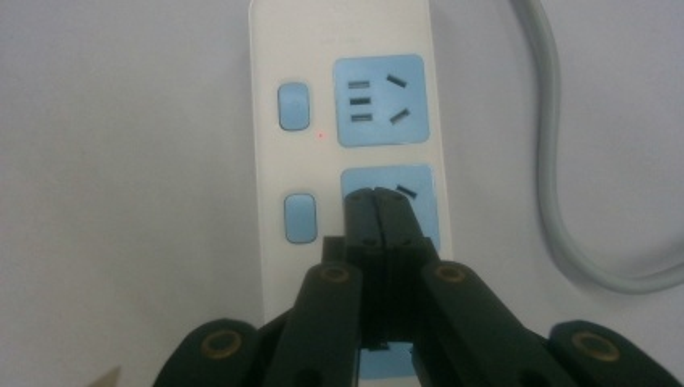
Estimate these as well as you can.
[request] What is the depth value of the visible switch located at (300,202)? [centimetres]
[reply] About 12.9 centimetres.
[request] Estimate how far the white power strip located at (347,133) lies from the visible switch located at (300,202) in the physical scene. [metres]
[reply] About 0.031 metres.
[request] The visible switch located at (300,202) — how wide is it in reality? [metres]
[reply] About 0.011 metres.
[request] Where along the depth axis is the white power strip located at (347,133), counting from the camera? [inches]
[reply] About 5.2 inches.
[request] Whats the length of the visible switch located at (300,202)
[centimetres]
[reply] About 1.8 centimetres.
